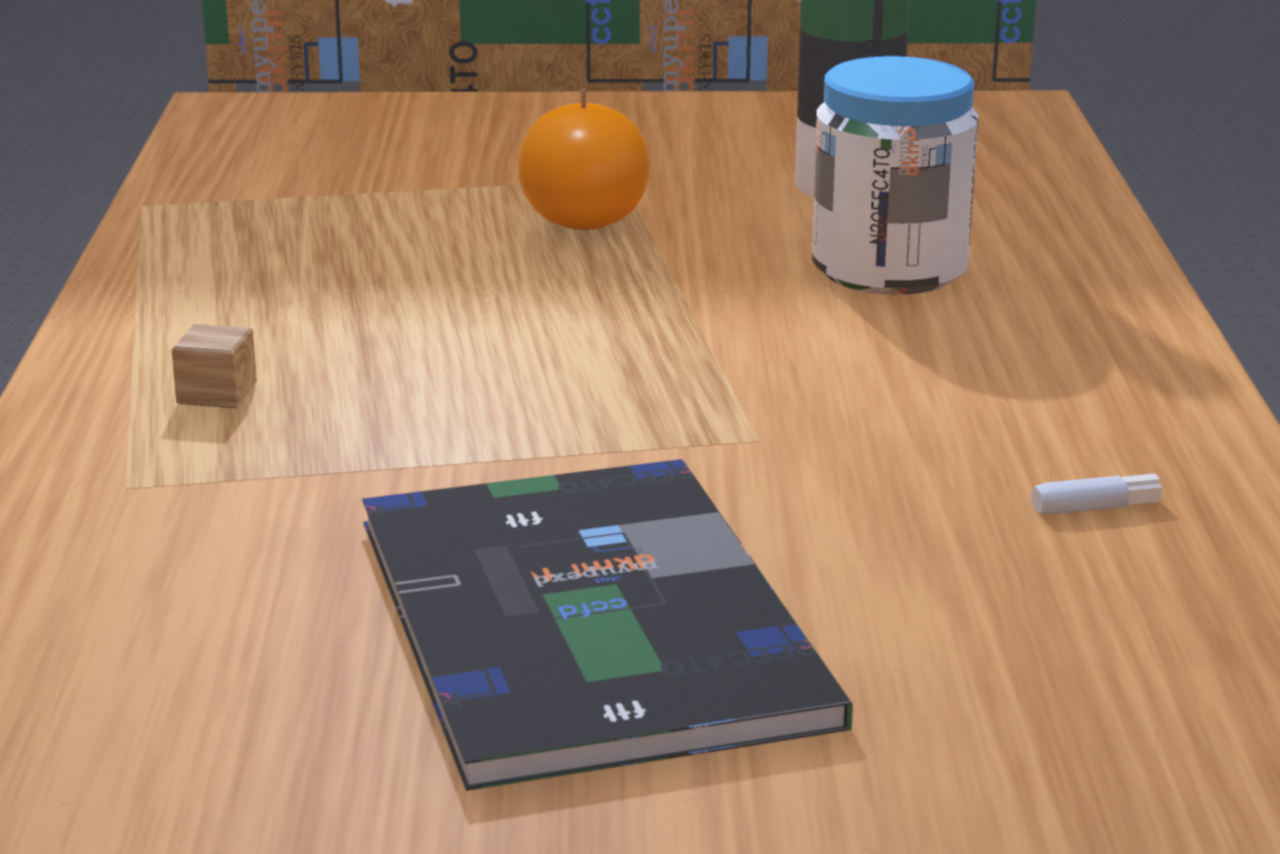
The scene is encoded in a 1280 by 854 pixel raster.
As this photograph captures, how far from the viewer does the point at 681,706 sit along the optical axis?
2.578 ft

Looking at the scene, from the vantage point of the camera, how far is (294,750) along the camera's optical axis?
0.781 metres

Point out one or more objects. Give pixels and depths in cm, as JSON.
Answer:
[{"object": "book", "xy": [594, 624], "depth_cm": 83.6}, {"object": "block", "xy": [214, 365], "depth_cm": 102.4}]

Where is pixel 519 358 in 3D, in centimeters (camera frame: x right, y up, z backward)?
(-5.7, 3.2, -108.5)

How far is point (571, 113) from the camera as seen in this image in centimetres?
121.9

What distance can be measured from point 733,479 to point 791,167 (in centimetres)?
41.3

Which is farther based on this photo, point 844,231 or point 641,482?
point 844,231

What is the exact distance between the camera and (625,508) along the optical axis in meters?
0.920

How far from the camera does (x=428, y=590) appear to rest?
859mm

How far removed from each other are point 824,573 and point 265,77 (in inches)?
35.38

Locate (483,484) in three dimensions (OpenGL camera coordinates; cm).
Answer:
(-6.4, -2.4, -93.9)

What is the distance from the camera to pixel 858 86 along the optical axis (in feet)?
3.711

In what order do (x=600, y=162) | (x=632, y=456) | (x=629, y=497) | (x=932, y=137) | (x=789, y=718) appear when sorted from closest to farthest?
1. (x=789, y=718)
2. (x=629, y=497)
3. (x=632, y=456)
4. (x=932, y=137)
5. (x=600, y=162)

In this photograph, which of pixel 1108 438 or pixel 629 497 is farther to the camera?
pixel 1108 438

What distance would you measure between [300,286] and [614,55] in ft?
1.818

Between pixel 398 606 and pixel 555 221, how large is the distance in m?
0.406

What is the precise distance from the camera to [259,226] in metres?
1.248

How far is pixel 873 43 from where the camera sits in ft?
4.104
